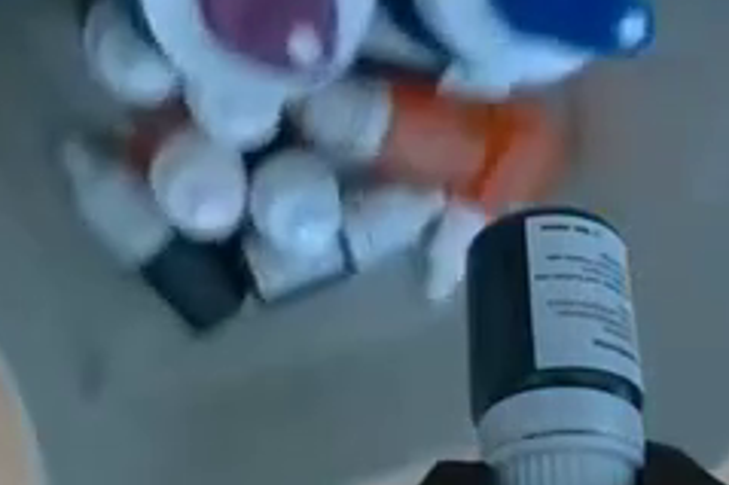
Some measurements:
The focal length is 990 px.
I'm about to grab the cap at (193, 169). How wide is it? Measure in centimetres. No need to be exact. 2 cm
Let me know the depth of the cap at (193, 169). Measure in centimetres. No need to be exact. 20 cm
